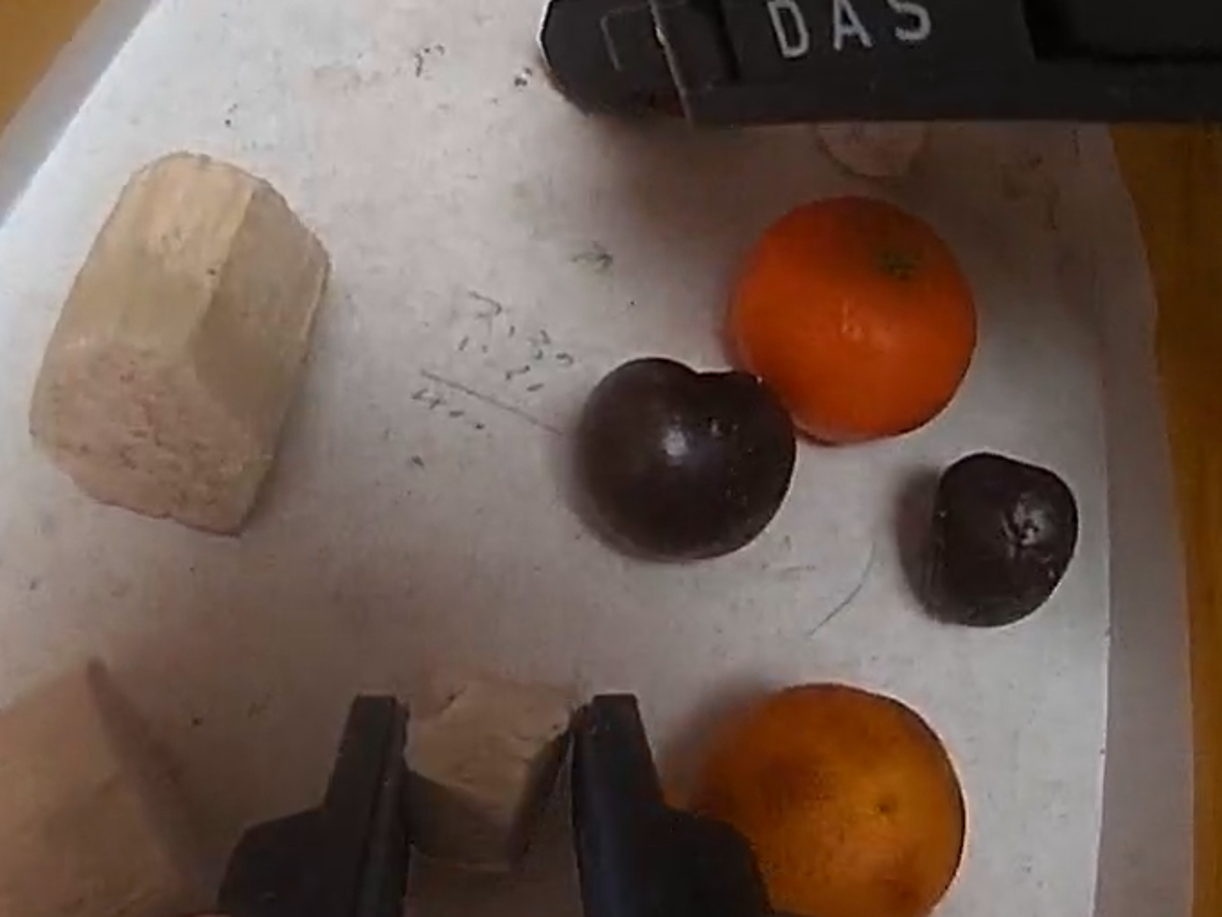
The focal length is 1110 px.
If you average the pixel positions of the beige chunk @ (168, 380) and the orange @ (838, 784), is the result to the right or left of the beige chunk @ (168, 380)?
right

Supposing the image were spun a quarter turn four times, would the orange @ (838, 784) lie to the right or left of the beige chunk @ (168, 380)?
right

